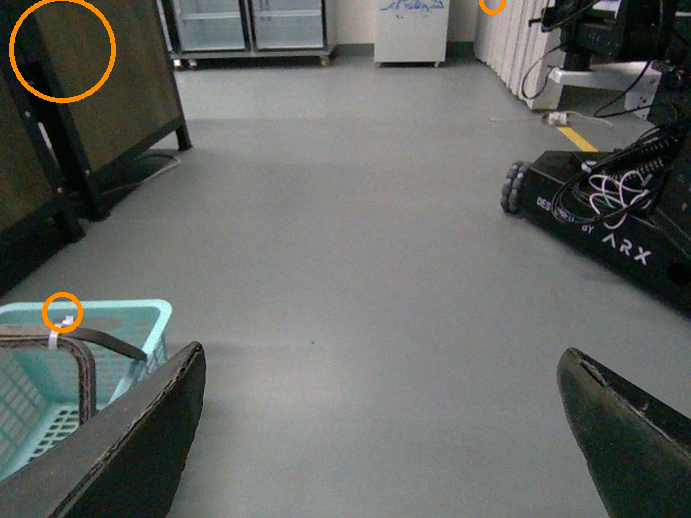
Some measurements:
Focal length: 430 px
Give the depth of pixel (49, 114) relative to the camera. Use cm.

116.8

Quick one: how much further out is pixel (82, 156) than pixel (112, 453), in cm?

119.0

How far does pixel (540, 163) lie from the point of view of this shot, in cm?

117.6

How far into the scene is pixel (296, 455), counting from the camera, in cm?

66.4

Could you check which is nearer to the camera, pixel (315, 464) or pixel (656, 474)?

pixel (656, 474)

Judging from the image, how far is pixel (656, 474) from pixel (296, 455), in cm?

66.0

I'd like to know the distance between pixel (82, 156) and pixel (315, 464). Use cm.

113.5

